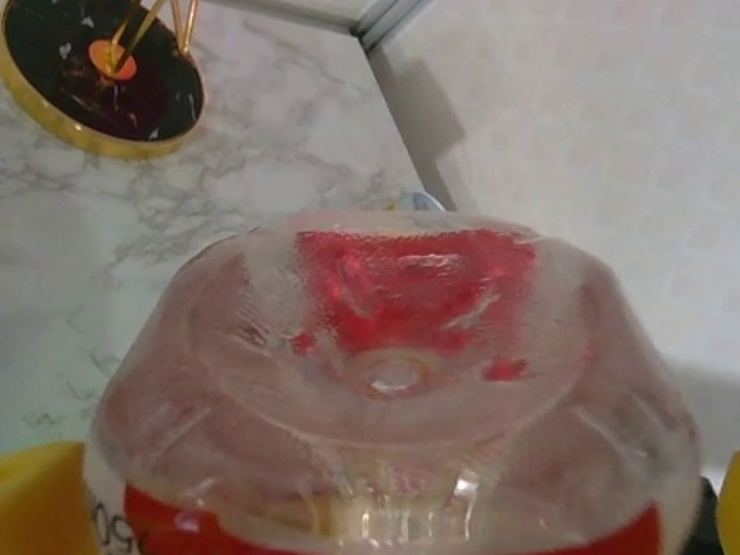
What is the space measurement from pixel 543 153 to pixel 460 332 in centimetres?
69.9

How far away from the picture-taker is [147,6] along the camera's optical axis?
1.978 ft

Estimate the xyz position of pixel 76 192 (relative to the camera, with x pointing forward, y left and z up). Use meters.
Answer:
(0.481, 0.204, 0.059)

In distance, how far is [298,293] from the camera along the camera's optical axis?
7.1 centimetres

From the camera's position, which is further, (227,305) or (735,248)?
(735,248)

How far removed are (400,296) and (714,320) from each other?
640 mm

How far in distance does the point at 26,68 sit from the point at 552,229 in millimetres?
528

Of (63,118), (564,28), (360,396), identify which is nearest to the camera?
(360,396)

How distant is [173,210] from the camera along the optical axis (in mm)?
528

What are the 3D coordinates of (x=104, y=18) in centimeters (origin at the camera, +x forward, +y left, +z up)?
(53.7, 20.8, 20.4)

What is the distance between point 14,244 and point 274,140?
10.38 inches

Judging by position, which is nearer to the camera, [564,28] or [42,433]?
[42,433]

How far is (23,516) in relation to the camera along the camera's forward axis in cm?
7.9

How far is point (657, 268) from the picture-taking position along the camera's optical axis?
2.148 ft

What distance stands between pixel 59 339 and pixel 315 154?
31.9cm

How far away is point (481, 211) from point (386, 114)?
158mm

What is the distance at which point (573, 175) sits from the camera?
27.86 inches

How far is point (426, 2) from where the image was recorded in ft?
2.650

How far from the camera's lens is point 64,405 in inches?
16.26

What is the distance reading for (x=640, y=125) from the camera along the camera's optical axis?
0.652 m

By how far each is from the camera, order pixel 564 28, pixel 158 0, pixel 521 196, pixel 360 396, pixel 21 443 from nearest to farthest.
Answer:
pixel 360 396, pixel 21 443, pixel 158 0, pixel 564 28, pixel 521 196

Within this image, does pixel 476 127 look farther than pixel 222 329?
Yes

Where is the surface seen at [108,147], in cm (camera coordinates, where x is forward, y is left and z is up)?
(50.1, 19.0, 9.5)
